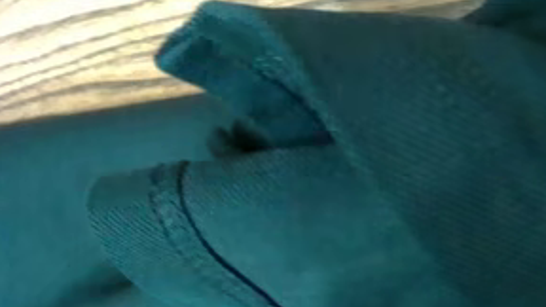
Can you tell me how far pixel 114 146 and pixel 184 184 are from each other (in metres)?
0.08

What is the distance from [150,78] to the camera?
0.19 meters

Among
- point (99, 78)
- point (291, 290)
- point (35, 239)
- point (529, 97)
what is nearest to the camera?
point (529, 97)

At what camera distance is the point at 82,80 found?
8.29 inches

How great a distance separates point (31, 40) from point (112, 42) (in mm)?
43

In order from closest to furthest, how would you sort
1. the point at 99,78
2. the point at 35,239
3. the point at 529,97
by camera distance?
the point at 529,97
the point at 99,78
the point at 35,239

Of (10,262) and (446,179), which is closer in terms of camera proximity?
(446,179)

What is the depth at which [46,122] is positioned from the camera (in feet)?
0.72

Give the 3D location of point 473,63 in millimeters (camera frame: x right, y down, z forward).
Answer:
(31, -14, 91)

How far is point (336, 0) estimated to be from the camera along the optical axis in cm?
14.1

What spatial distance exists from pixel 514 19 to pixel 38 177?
16.6cm

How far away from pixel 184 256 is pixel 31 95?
0.14 m

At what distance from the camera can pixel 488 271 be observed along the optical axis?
9.1 cm

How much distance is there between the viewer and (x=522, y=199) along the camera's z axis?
0.291 feet

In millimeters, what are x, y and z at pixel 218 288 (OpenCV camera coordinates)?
(-10, 26, 122)

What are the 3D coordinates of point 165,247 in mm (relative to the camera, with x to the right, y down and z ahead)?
(-20, 18, 122)

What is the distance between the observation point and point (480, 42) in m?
0.09

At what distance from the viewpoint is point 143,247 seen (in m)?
0.12

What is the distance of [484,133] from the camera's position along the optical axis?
8.9 centimetres

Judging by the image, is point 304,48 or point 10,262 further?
point 10,262

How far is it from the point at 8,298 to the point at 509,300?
0.675ft

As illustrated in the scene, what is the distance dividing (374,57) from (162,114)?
10.0 cm
